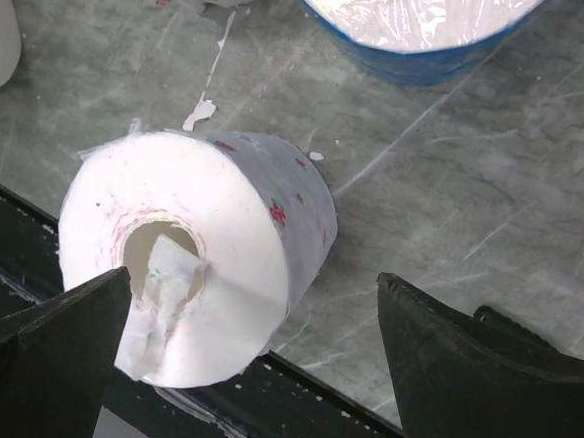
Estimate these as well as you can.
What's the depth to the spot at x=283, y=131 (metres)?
about 0.271 metres
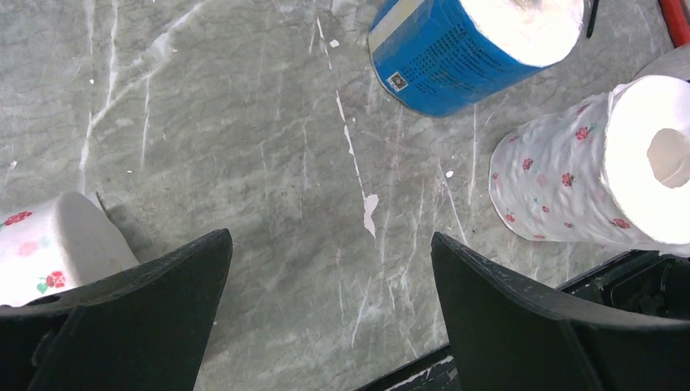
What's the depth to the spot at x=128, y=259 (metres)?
about 0.185 metres
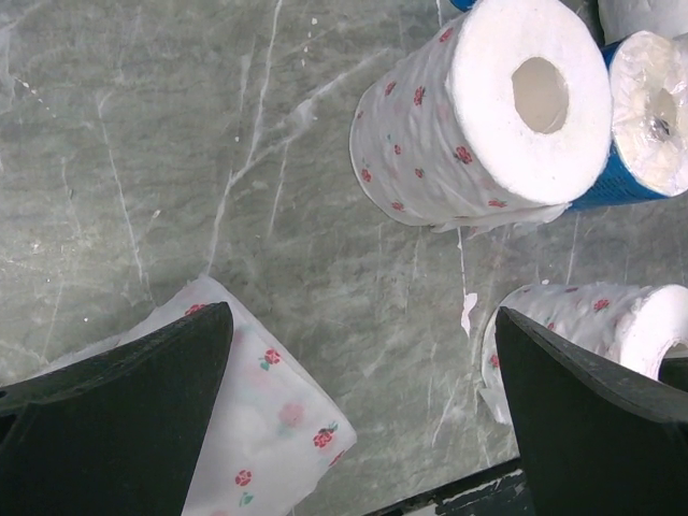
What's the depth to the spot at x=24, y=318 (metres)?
about 0.234 metres
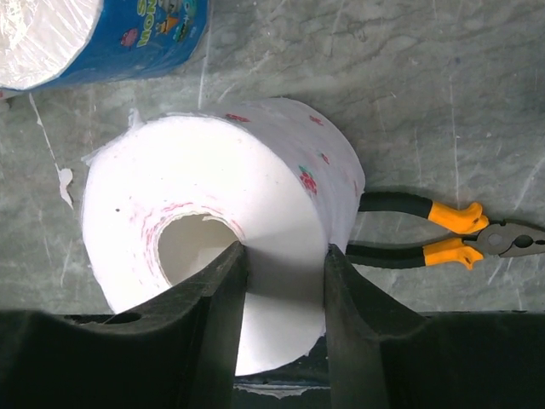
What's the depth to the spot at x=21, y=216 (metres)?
about 0.317 metres
